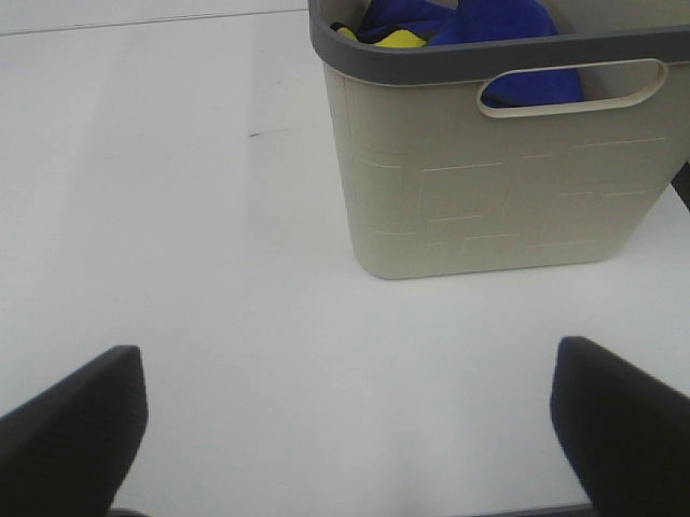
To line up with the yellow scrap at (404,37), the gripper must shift right.
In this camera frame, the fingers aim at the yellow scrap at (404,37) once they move up.
